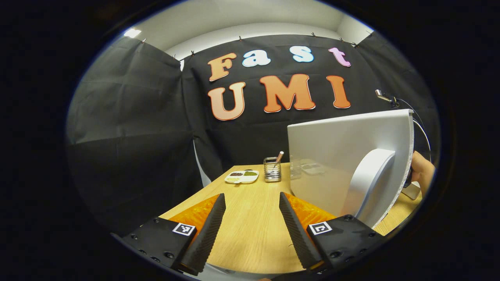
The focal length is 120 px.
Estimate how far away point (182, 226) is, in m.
0.060
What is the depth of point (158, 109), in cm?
68.0
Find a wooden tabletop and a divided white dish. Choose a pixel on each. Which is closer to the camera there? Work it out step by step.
Wooden tabletop: pixel (250, 233), depth ≈ 20.9 cm
Divided white dish: pixel (242, 176), depth ≈ 60.9 cm
Depths: 20.9 < 60.9
Closer: wooden tabletop
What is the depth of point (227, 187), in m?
0.506
